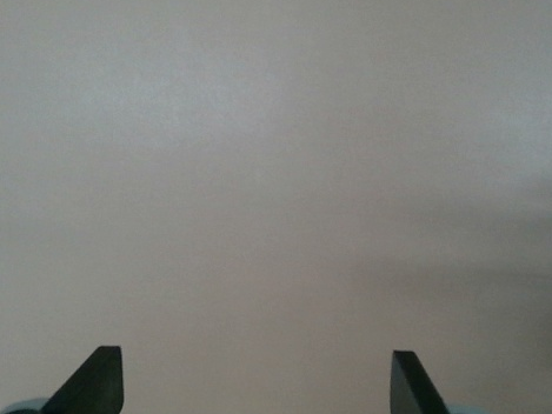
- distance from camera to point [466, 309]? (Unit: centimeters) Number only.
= 61.5
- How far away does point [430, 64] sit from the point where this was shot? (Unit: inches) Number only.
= 22.9
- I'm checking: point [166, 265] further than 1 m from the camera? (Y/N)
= N
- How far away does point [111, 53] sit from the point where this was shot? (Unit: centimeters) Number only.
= 62.0
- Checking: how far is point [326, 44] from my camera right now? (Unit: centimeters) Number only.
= 59.0
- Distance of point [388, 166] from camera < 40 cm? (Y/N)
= N
